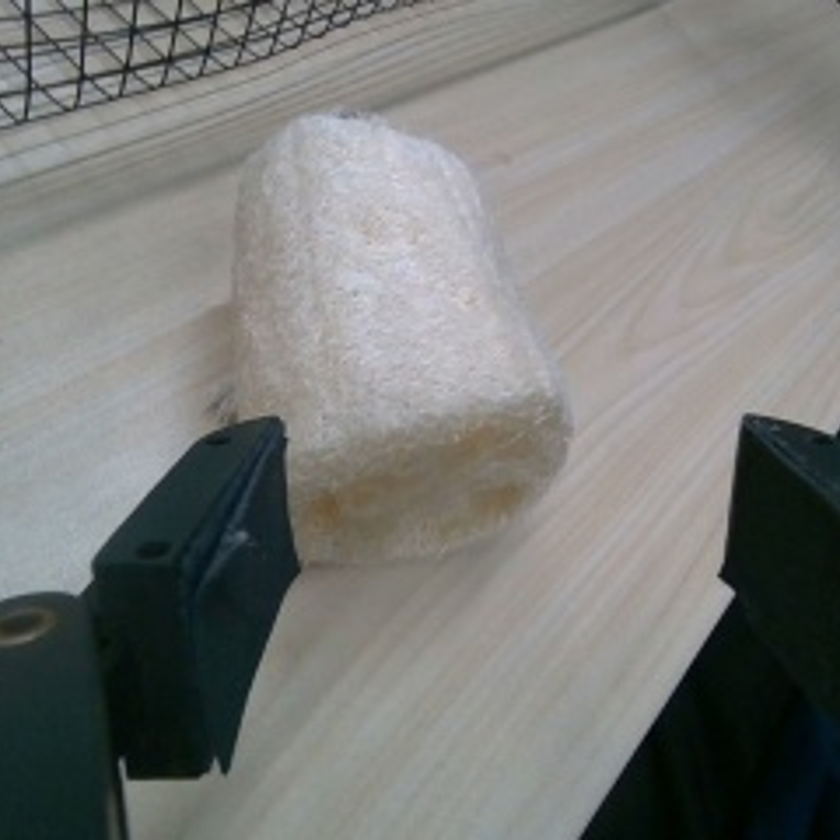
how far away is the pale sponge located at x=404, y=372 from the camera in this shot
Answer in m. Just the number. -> 0.124
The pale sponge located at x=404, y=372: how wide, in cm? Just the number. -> 5.3
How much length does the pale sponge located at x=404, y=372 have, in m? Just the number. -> 0.092
